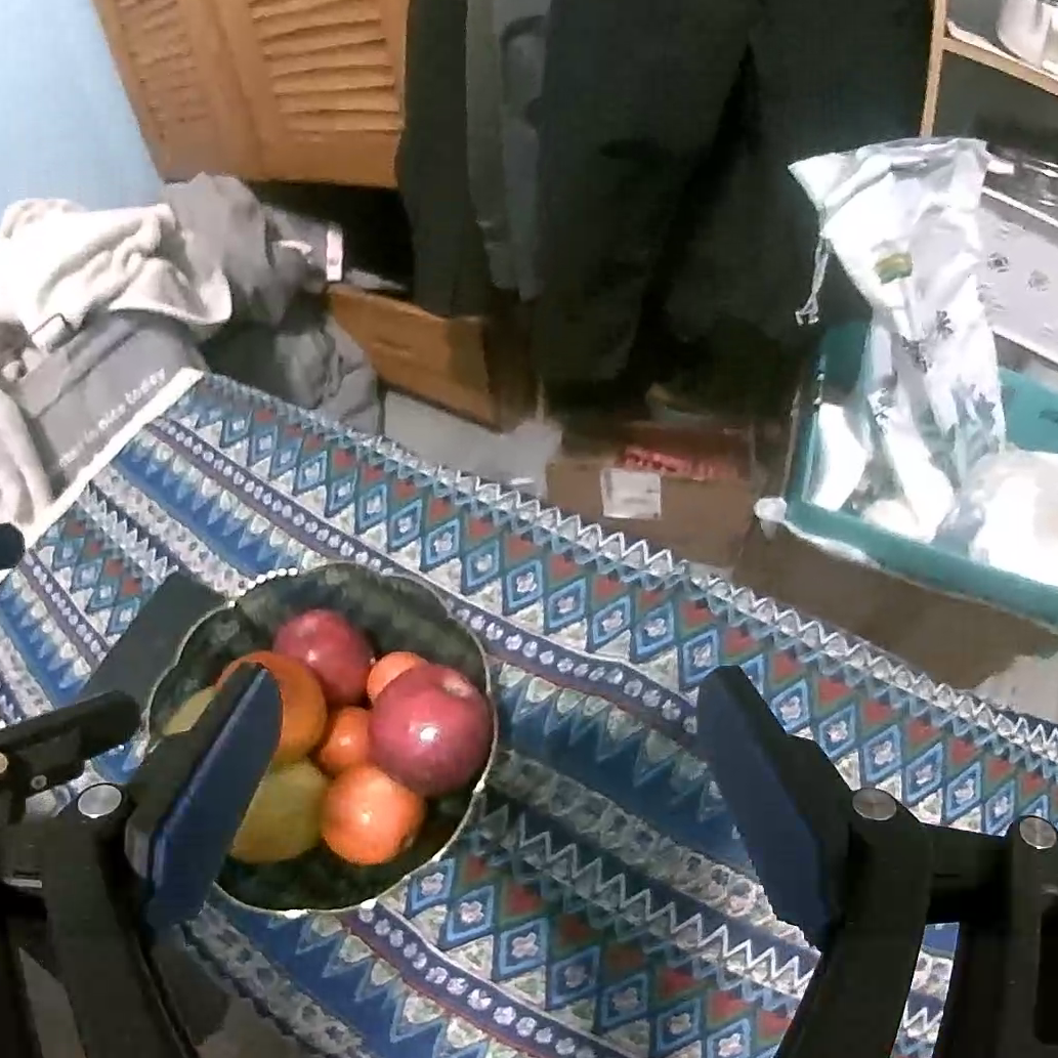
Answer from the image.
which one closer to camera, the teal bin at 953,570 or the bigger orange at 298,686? The bigger orange
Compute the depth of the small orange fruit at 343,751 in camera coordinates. 35.2 cm
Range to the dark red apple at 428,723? 32.0 cm
